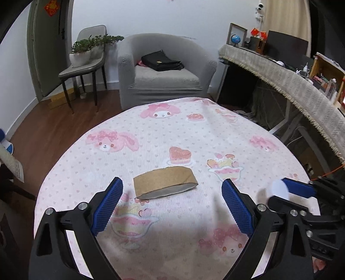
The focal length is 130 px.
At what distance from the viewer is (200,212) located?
126 millimetres

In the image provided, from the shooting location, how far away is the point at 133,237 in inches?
3.91

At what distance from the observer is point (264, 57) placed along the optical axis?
0.667 meters

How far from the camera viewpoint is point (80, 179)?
13.0cm

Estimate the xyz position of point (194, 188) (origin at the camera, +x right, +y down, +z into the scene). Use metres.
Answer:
(0.027, 0.053, 0.145)

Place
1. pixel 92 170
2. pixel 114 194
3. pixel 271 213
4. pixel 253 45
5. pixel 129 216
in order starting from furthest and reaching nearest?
pixel 253 45
pixel 92 170
pixel 129 216
pixel 114 194
pixel 271 213

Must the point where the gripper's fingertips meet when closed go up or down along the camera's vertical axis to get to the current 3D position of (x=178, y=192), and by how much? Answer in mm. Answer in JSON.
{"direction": "down", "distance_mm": 21}

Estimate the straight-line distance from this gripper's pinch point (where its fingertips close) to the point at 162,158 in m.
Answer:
0.042

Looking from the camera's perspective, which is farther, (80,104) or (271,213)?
(80,104)

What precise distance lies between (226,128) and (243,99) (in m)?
1.455

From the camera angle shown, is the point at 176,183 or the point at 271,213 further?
the point at 176,183

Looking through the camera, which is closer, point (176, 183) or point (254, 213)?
point (254, 213)

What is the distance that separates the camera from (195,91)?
0.946 meters

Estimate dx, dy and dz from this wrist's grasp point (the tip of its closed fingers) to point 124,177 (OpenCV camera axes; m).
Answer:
(-0.054, 0.006, 0.013)

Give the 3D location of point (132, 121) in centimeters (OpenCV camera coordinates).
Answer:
(-6.6, -3.6, 21.3)

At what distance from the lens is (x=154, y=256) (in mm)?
89

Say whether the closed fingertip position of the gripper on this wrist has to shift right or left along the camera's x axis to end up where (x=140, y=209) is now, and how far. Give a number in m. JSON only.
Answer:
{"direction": "left", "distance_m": 0.031}

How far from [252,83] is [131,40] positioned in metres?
1.328

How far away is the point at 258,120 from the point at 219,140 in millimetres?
1442

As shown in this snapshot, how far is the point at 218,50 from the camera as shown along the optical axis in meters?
1.183

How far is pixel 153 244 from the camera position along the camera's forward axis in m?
0.098

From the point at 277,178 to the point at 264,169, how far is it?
33mm

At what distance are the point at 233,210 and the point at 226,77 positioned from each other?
1.414 metres

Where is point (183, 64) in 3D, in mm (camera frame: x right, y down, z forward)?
(105, -682, 1008)

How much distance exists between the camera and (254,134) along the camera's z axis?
0.236 meters

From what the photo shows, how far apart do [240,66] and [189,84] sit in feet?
1.927

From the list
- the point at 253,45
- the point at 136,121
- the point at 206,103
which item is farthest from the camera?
the point at 253,45
